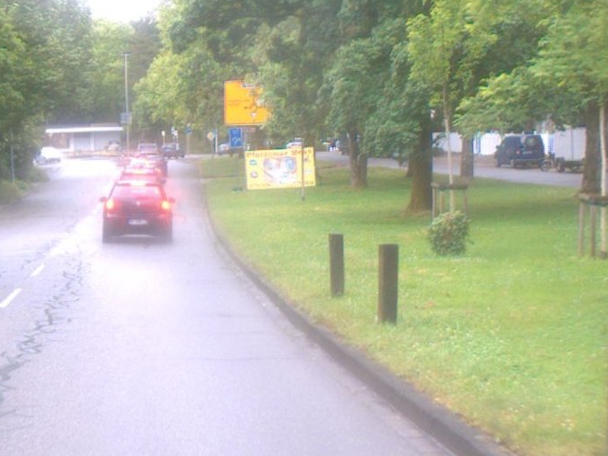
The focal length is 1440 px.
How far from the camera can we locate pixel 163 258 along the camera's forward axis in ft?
93.6

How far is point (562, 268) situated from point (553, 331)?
7.12 m

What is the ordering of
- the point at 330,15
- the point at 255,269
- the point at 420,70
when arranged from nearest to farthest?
1. the point at 255,269
2. the point at 420,70
3. the point at 330,15

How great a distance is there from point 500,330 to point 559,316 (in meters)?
1.25

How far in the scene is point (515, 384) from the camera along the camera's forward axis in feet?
33.1

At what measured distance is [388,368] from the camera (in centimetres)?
1136

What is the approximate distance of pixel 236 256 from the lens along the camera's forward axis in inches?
1147

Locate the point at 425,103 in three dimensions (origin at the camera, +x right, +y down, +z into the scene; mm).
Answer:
(2950, -2901, 35862)

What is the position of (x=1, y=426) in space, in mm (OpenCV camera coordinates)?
(-1912, 1202, 9015)

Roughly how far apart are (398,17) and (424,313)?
2347 centimetres

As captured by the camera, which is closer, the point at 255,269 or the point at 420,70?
the point at 255,269

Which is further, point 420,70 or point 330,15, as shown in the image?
point 330,15

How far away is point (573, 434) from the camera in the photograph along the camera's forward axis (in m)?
8.02

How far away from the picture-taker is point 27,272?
958 inches

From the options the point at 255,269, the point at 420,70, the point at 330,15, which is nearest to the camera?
the point at 255,269

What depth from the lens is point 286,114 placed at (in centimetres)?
5579

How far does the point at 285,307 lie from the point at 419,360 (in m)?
6.96

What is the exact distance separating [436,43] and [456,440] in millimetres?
24500

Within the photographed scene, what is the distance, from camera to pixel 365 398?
1043 centimetres

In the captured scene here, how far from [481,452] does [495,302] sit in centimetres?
787

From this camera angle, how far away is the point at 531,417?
8.48 metres

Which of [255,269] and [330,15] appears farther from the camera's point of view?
[330,15]

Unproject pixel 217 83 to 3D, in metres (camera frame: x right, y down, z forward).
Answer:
(-4.19, -6.67, 69.64)
